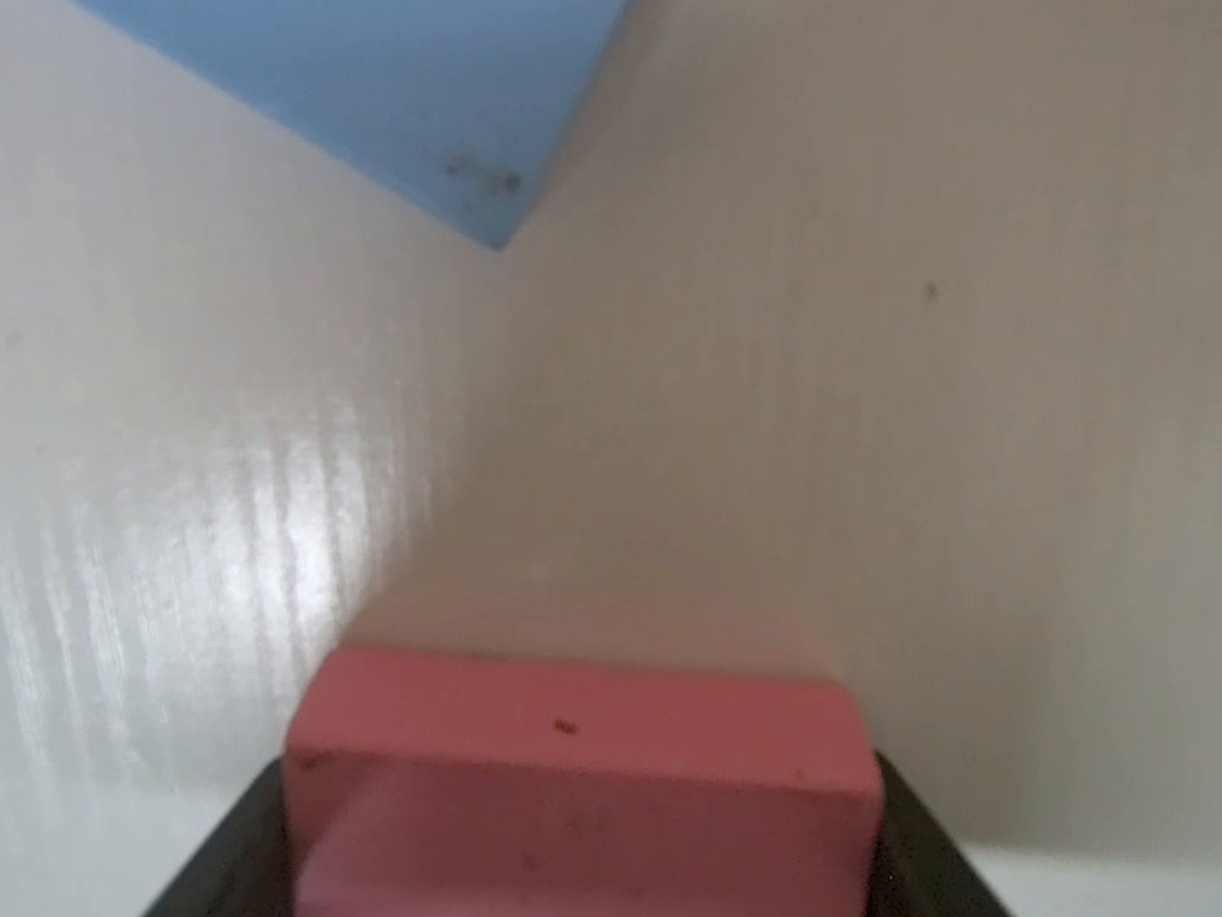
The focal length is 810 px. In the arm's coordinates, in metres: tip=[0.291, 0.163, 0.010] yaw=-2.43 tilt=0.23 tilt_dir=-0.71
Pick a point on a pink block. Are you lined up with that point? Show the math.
Pink block: pixel (576, 715)
Going straight down, the gripper lands at: (565, 818)
Error right in the image ≈ 0.001 m
Error up in the image ≈ 0.019 m
Image right, in the arm's axes = (cos(yaw), sin(yaw)) = (cos(-2.43), sin(-2.43)) = (-0.757, -0.653)
Image up, in the arm's axes = (-sin(yaw), cos(yaw)) = (0.653, -0.757)
Move = error right × image right + error up × image up = 0.001 × (-0.757, -0.653) + 0.019 × (0.653, -0.757) = (0.012, -0.015) m
Target = tip + move = (0.291, 0.163) + (0.012, -0.015) = (0.303, 0.148) m
Length of the move = √(0.012² + (-0.015)²) = 0.019 m
Lined up (within 0.02 m)? 0.019 < 0.02, so yes
